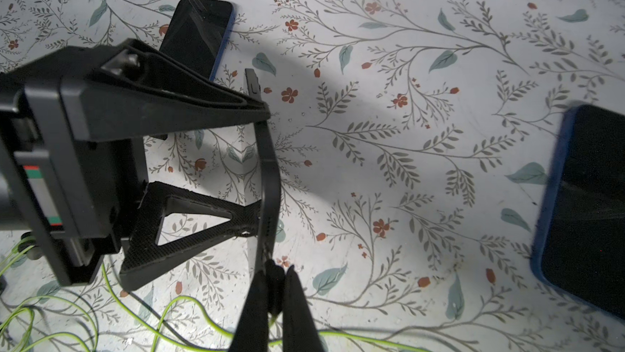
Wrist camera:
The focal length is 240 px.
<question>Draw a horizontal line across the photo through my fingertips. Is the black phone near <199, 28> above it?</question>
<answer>yes</answer>
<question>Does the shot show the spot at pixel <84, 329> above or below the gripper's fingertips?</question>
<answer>below</answer>
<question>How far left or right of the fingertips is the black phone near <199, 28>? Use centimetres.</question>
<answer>8.9 to the left</answer>
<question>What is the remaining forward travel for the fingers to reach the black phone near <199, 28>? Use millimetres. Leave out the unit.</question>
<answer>231</answer>
